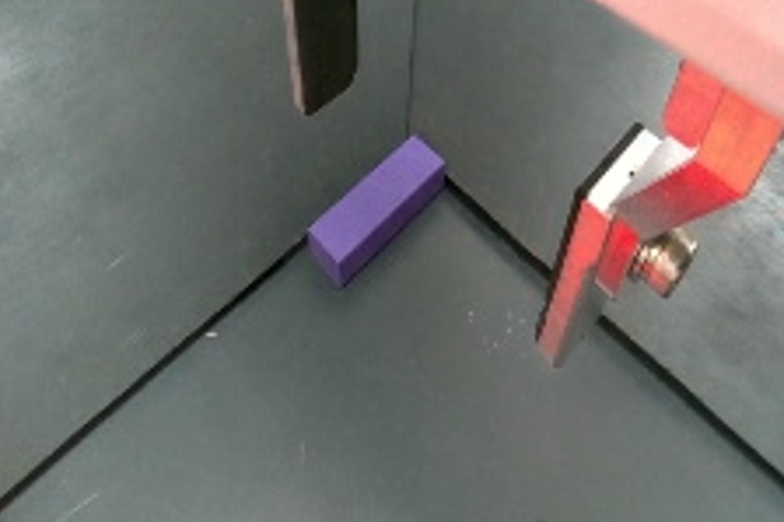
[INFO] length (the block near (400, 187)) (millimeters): 102
